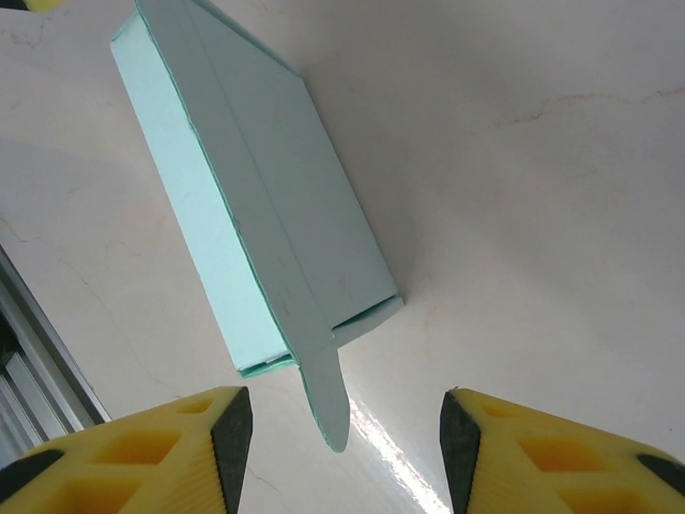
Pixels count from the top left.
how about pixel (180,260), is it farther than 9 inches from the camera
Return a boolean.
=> true
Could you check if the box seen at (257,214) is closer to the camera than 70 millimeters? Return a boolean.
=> false
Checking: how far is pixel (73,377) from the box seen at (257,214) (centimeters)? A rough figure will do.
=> 29
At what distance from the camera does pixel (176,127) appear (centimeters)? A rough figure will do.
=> 14
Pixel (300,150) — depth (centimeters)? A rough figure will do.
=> 20
